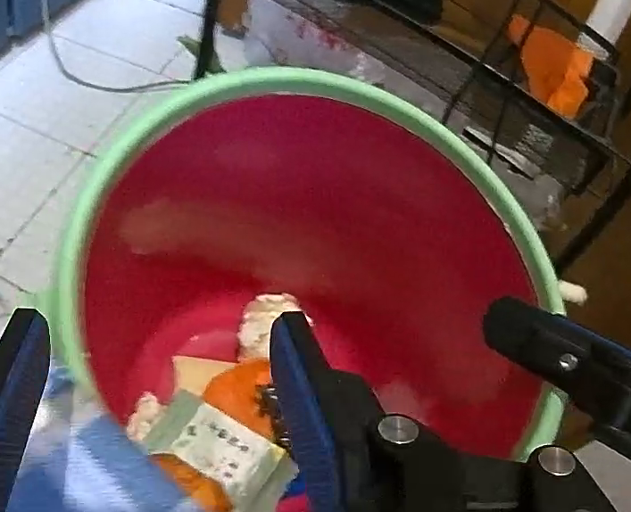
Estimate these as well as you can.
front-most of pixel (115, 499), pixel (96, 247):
Pixel (115, 499).
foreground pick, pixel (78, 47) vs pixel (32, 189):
Pixel (32, 189).
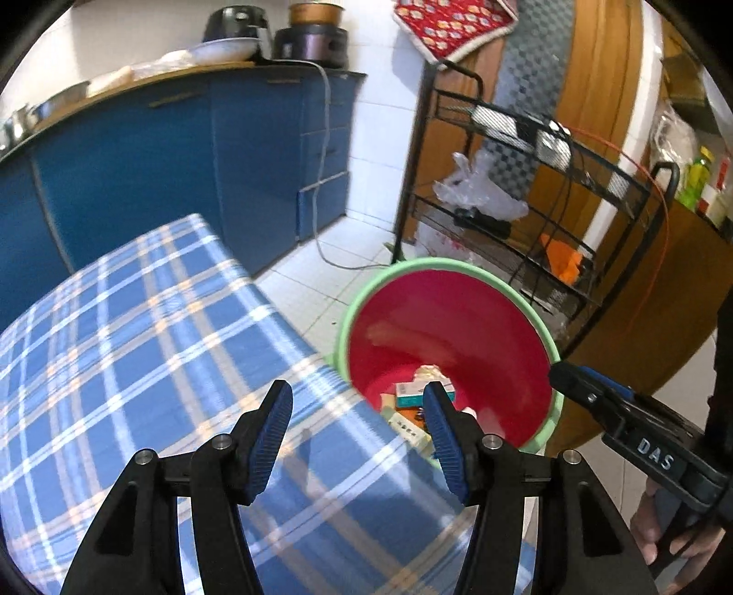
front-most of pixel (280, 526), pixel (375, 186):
Pixel (280, 526).
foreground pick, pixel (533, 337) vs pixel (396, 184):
Pixel (533, 337).
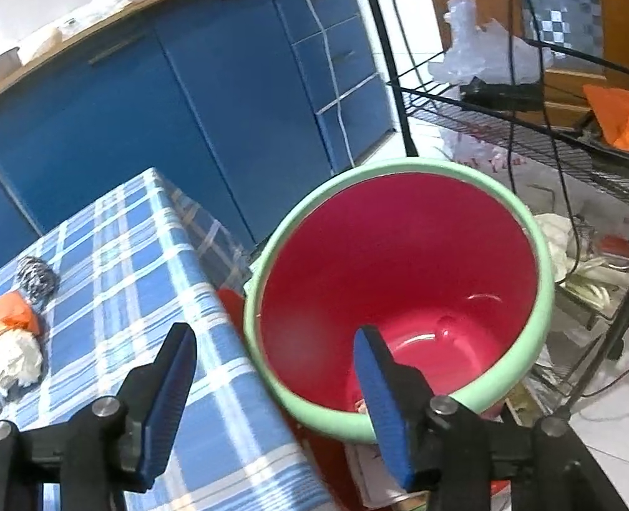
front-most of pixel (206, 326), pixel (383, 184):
Pixel (206, 326).
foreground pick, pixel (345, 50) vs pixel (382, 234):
Pixel (382, 234).
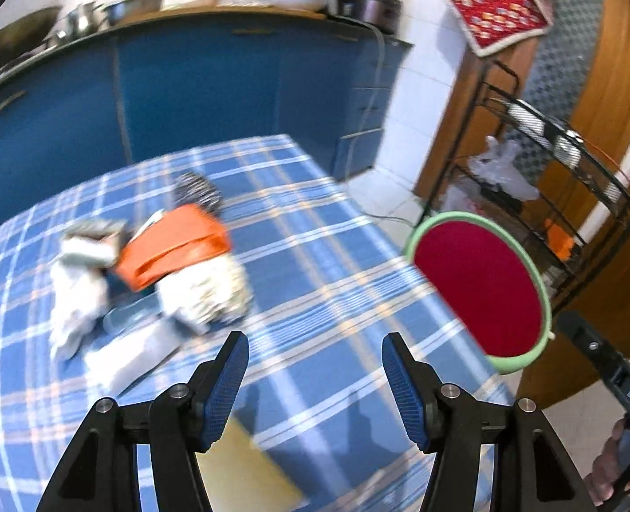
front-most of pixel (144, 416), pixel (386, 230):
Pixel (144, 416).
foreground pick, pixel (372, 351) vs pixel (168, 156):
Pixel (372, 351).
